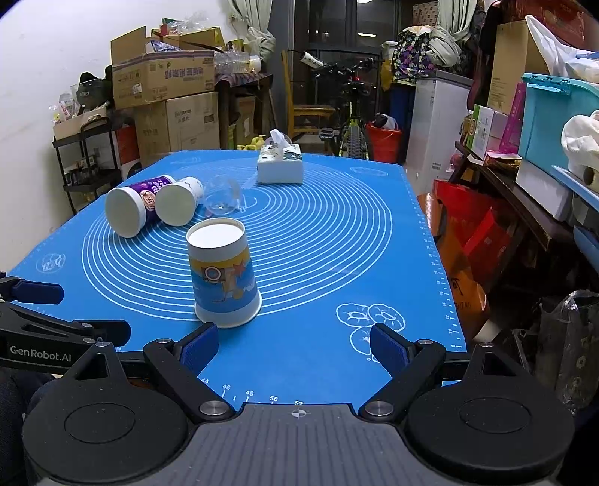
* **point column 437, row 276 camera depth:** 12.4 in
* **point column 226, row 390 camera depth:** 7.8 in
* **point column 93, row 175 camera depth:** 38.8 in
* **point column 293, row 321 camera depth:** 10.2 in
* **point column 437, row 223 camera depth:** 27.2 in
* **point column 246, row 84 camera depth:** 56.7 in
